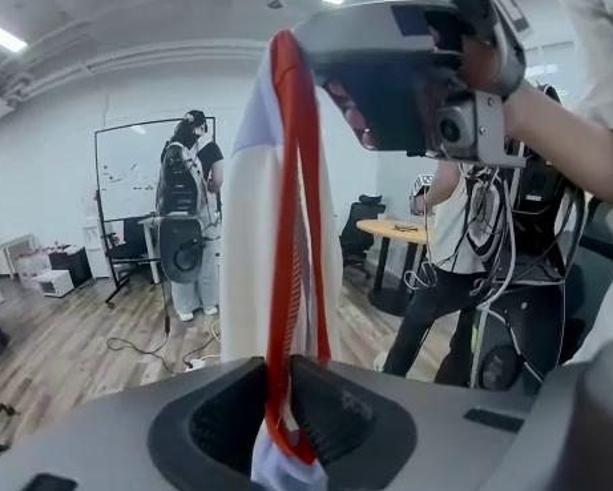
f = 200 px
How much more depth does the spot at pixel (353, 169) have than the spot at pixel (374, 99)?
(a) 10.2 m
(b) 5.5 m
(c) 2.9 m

(c)

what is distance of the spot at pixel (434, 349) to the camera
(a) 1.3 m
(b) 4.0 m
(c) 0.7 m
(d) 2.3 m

(a)

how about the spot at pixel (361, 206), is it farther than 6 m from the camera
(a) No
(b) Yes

(a)

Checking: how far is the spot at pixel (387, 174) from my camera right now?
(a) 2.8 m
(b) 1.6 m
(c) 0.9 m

(a)

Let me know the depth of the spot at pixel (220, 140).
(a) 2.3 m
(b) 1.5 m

(a)

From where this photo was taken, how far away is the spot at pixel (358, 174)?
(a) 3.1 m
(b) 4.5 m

(a)

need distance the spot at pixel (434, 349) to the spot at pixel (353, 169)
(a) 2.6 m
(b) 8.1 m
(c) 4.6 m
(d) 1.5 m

(a)

